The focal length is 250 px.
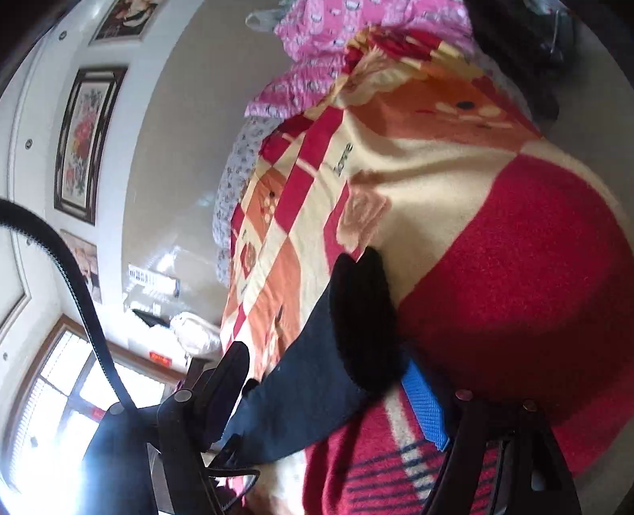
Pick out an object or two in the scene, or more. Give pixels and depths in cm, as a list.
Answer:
- cuff (364, 318): 14.1 cm

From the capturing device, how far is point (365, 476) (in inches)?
3.92

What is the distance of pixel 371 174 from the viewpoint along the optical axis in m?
0.24

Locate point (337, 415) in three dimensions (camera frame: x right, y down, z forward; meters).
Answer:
(0.013, 0.104, 0.139)

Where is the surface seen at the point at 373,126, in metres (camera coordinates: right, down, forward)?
(0.075, -0.180, 0.296)

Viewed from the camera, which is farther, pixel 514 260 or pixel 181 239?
pixel 181 239

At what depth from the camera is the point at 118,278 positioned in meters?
1.70

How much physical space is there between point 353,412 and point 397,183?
171 mm

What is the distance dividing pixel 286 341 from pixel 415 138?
0.30m

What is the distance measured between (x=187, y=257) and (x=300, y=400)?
5.839 ft

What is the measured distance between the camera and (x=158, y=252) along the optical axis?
1635mm

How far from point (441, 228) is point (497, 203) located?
1.48 inches

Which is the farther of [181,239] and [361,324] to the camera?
[181,239]

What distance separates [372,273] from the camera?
0.16 metres

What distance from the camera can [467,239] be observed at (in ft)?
0.34

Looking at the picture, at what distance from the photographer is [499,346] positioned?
0.07m

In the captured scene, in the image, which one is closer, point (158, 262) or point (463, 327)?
point (463, 327)

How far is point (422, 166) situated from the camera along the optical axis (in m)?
0.16
